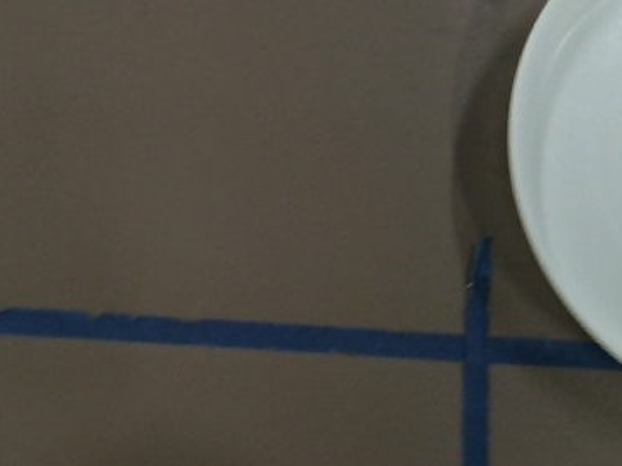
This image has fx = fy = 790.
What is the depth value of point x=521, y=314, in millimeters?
285mm
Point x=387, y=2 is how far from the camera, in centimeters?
29.2cm
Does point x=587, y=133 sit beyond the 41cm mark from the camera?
no
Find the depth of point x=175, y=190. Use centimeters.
27.4cm
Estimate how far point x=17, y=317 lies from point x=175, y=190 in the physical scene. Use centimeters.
7.0cm
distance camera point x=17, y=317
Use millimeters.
262mm
